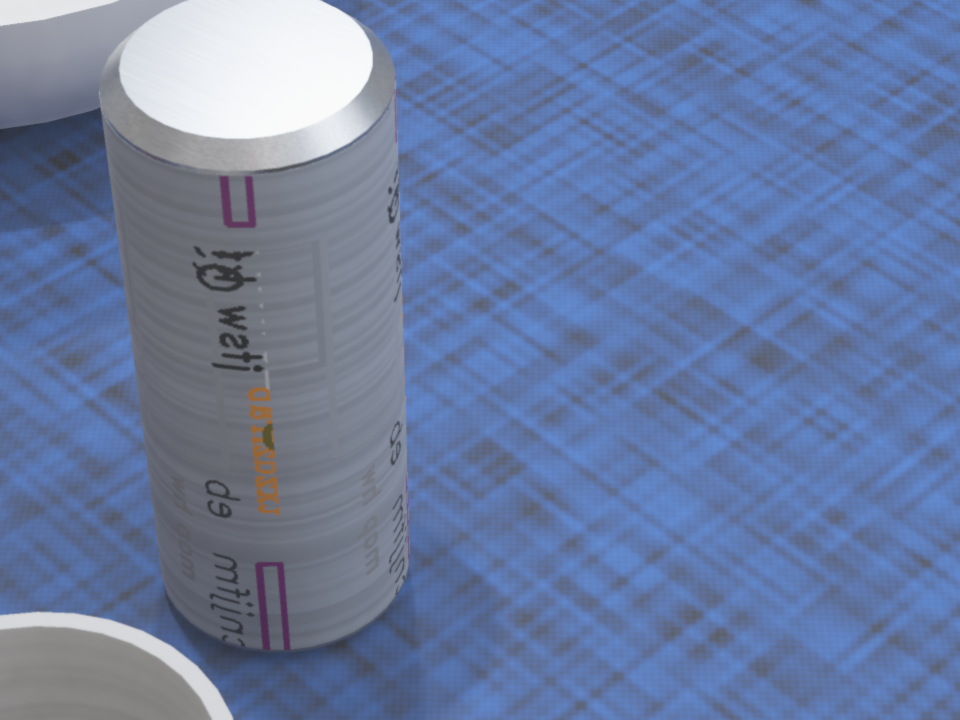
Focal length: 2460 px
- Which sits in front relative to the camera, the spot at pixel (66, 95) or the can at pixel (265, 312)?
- the can at pixel (265, 312)
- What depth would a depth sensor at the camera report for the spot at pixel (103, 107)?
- about 436 mm
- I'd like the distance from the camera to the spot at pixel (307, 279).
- about 442 mm
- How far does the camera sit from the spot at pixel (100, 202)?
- about 623 mm
